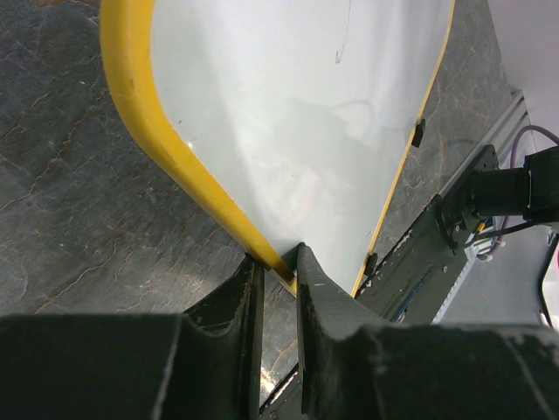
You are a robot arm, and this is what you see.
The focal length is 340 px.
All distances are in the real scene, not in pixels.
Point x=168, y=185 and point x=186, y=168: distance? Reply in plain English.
About 16.0 centimetres apart.
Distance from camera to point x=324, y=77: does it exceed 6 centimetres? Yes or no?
Yes.
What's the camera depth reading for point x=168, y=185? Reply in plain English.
Roughly 22.3 centimetres.
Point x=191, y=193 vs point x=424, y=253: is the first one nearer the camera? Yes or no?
Yes.
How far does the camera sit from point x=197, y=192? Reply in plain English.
Maybe 7.9 centimetres.
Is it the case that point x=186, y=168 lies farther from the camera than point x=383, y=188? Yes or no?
No.
